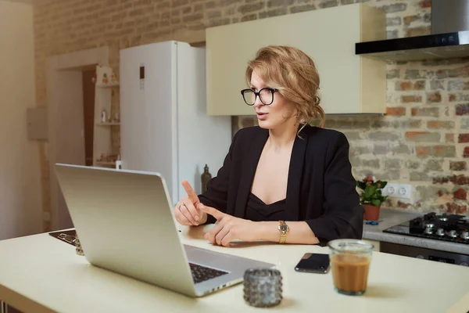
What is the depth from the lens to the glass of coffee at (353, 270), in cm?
115.1
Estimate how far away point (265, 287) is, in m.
1.082
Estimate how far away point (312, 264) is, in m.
1.354
